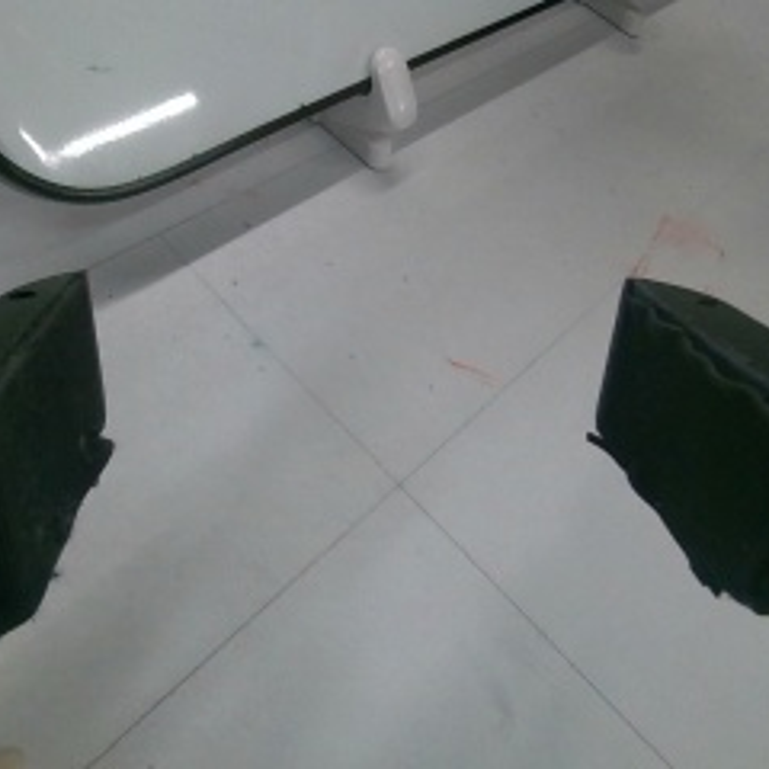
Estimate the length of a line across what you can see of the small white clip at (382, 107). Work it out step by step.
Physical span: about 2.7 cm
Endpoints: (350, 146), (408, 78)
Span in the image = sqrt((408 - 350)^2 + (146 - 78)^2) = 89 px
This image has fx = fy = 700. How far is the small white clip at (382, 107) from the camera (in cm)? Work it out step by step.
Depth = focal length * physical span / span in the image = 700 * 2.7 / 89 = 21.2 cm
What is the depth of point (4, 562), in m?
0.078
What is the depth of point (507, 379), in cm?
18.8
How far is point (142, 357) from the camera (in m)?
0.166
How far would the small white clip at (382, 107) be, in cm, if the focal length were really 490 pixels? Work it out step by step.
Depth = focal length * physical span / span in the image = 490 * 2.7 / 89 = 14.9 cm
